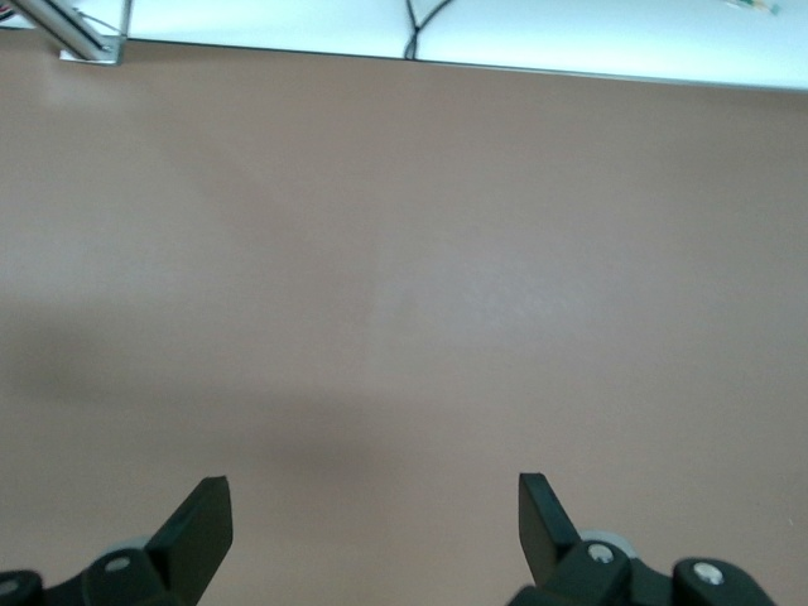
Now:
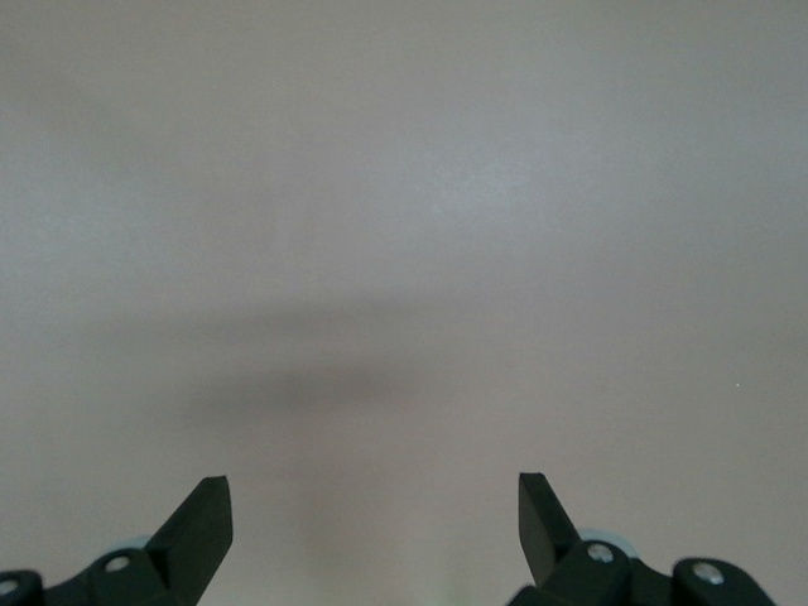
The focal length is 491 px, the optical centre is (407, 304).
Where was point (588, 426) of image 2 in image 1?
[640, 536]
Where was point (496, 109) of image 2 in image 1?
[584, 232]
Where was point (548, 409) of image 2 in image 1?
[602, 512]
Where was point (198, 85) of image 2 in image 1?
[334, 175]
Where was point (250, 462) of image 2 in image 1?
[308, 519]
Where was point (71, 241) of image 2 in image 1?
[194, 286]
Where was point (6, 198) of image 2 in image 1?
[150, 241]
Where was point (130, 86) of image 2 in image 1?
[277, 167]
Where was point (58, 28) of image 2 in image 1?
[232, 116]
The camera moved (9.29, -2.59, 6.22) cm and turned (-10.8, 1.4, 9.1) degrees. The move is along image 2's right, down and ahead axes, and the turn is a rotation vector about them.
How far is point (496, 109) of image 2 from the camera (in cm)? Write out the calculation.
In image 1: (584, 232)
Lens distortion: small
Corrected for the turn = (584, 232) rotated by (10.8, -1.4, -9.1) degrees = (558, 107)
Disparity in x = 558 - 496 = 62 px
Pixels from centre = 558 - 407 = 151 px
Depth = (focal length * move right - pixels from centre * move ahead) / disparity = (491 * 9.29 - 151 * 6.22) / 62 = (4561.39 - 939.22) / 62 = 3622.17 / 62 = 58.4 cm
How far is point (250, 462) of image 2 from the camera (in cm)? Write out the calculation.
In image 1: (308, 519)
Lens distortion: small
Corrected for the turn = (308, 519) rotated by (10.8, -1.4, -9.1) degrees = (328, 430)
Disparity in x = 328 - 250 = 78 px
Pixels from centre = 328 - 407 = -79 px
Depth = (focal length * move right - pixels from centre * move ahead) / disparity = (491 * 9.29 - (-79) * 6.22) / 78 = (4561.39 - (-491.38)) / 78 = 5052.77 / 78 = 64.8 cm
